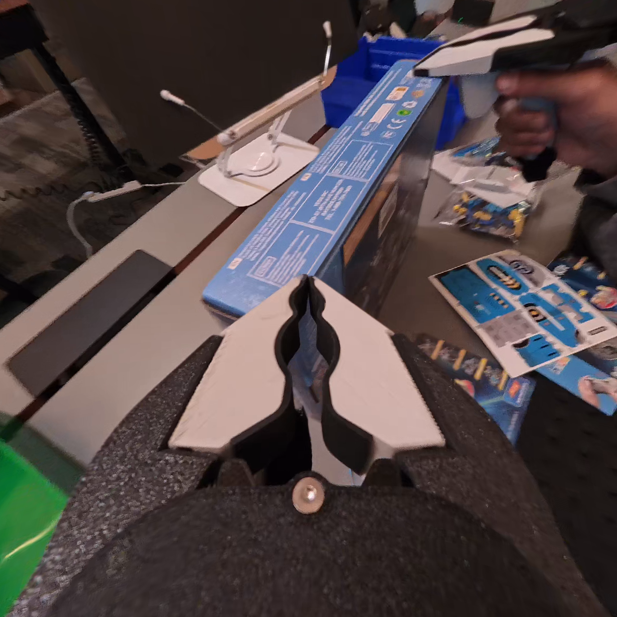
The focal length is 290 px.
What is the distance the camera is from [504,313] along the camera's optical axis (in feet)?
1.18

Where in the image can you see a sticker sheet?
(525, 309)

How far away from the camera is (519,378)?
1.044 feet

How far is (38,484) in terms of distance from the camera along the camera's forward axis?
33.9 centimetres

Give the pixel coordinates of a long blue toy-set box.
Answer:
(315, 193)

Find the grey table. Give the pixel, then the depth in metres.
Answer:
(146, 336), 0.430 metres

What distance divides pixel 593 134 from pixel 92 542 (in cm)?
42.2

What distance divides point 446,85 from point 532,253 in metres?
0.28

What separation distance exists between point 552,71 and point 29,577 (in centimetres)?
67.3

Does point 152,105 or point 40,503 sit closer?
point 40,503

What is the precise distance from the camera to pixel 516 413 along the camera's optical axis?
0.994 feet

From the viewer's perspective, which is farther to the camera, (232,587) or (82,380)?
(82,380)

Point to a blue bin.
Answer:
(379, 69)

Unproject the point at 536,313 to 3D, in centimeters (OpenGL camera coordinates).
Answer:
(27.8, -0.6, -34.9)

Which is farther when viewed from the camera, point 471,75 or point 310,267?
point 471,75

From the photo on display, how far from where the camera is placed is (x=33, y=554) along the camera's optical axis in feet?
0.99

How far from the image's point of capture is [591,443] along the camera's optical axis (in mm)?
273

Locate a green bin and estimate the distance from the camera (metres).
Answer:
(4, 523), 0.321 metres

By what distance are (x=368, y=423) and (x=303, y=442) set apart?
28.3 cm

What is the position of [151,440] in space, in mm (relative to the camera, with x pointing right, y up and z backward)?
(-35, -29, -65)

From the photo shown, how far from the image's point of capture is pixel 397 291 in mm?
416

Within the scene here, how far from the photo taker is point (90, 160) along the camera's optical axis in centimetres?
211.9
